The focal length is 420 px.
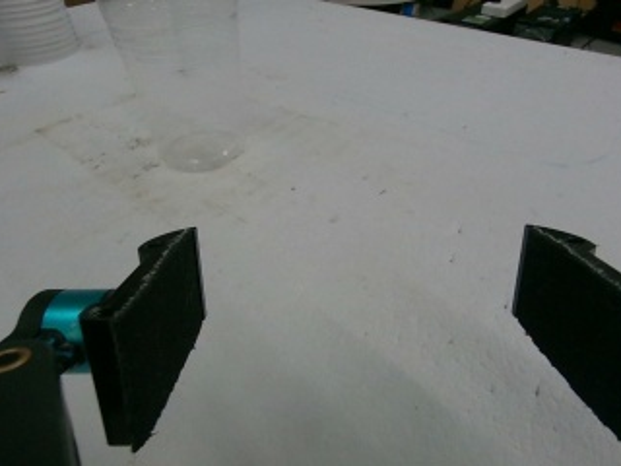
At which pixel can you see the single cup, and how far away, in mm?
(179, 78), 197 mm

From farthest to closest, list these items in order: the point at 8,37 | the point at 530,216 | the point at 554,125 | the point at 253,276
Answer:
the point at 8,37 → the point at 554,125 → the point at 530,216 → the point at 253,276

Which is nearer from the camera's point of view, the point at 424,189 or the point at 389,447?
the point at 389,447

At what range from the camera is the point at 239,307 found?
0.513 ft

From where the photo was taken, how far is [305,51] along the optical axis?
36.9 centimetres

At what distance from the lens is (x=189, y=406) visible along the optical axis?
129mm

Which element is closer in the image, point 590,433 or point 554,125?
point 590,433

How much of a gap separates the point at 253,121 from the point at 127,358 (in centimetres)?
22.3

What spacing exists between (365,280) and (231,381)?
0.06 m

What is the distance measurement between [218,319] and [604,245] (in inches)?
6.31

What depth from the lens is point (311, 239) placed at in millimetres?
183

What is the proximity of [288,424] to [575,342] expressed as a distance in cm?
8.0

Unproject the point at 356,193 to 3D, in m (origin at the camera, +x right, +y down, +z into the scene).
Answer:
(0.023, -0.020, 0.208)

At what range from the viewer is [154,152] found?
24.5cm

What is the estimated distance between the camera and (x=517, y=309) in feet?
0.34

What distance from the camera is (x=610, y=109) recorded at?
26.8 centimetres

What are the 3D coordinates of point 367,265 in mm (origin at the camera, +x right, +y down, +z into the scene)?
(23, 13, 171)

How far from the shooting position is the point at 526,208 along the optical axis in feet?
0.64
